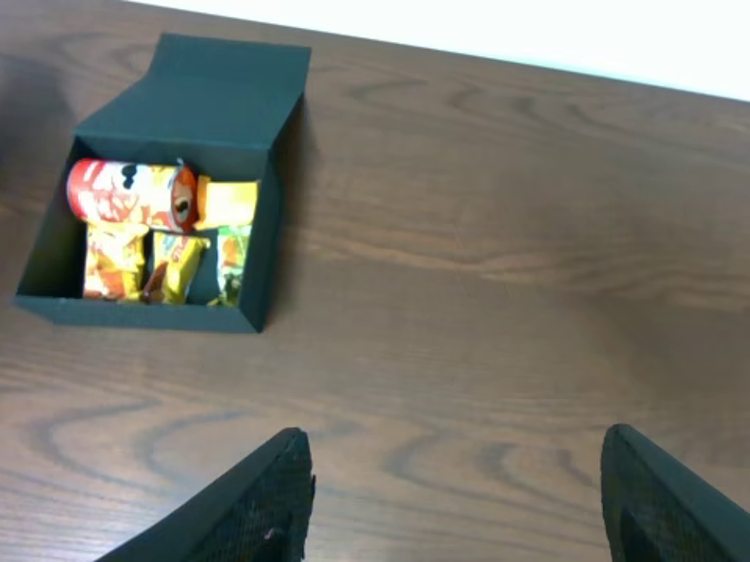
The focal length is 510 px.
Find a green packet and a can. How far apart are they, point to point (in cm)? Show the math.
Green packet: at (232, 234), depth ≈ 55.1 cm
Can: at (121, 193), depth ≈ 50.3 cm
Offset across the image ≈ 9.9 cm
Depth offset = 55.1 − 50.3 = 4.8 cm
Distance = √(offset across the image² + depth offset²) = √(9.9² + 4.8²) = 11.0 cm
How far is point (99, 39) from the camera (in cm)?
66.8
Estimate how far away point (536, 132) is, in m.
0.686
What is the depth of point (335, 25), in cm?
71.6
